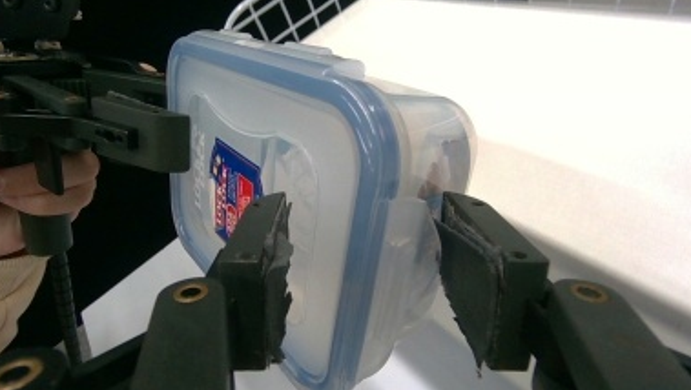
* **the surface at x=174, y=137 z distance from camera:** 14.4 cm
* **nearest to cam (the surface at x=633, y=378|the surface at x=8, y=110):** the surface at x=633, y=378
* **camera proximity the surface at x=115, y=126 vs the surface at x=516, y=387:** the surface at x=115, y=126
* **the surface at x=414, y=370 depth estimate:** 32.0 cm
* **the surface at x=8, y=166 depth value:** 18.2 cm
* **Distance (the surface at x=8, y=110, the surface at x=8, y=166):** 6.6 cm
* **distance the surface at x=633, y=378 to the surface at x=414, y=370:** 29.7 cm
